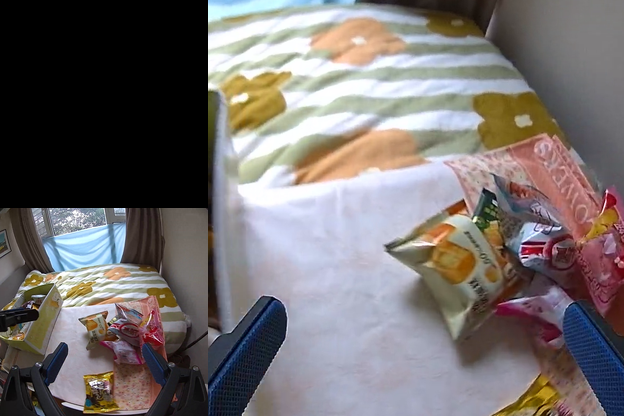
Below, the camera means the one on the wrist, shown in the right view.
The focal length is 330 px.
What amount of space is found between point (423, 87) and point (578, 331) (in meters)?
0.807

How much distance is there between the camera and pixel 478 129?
75.3cm

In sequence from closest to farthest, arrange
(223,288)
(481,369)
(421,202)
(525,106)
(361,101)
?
1. (223,288)
2. (481,369)
3. (421,202)
4. (361,101)
5. (525,106)

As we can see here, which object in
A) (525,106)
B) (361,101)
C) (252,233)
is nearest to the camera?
(252,233)

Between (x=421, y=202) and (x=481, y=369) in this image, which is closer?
(x=481, y=369)

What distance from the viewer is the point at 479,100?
82.0cm

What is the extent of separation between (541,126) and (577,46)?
14.16 inches

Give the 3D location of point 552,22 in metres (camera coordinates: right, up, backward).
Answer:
(0.467, 0.639, -0.933)

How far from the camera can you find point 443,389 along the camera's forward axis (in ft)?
0.878

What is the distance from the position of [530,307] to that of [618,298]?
13.3cm

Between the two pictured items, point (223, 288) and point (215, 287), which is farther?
point (215, 287)

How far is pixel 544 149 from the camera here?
467mm

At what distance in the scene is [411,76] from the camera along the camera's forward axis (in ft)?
2.745

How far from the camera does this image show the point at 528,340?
0.311 m

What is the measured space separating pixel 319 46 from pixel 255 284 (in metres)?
0.785

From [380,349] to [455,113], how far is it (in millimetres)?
623

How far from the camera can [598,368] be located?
0.251 ft

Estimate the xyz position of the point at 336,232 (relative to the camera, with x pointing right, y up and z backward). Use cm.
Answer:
(-8.4, -2.5, -33.9)

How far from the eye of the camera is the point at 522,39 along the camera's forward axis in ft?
3.598

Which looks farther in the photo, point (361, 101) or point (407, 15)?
point (407, 15)

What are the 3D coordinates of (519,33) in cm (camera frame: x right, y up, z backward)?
(39.5, 67.8, -110.4)

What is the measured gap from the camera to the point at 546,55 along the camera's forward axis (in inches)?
39.28

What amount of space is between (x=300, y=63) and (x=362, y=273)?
701mm
